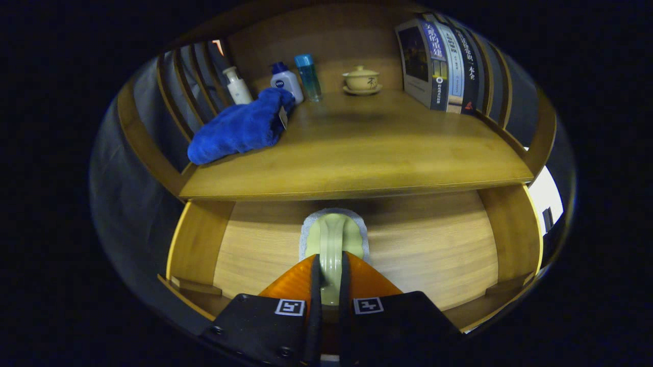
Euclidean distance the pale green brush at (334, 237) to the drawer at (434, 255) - 0.154 m
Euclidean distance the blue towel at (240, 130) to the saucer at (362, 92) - 0.269 m
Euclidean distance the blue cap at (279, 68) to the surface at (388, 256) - 0.470 m
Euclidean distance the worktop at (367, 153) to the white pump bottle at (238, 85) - 0.389 m
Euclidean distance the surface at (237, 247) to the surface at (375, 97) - 0.429 m
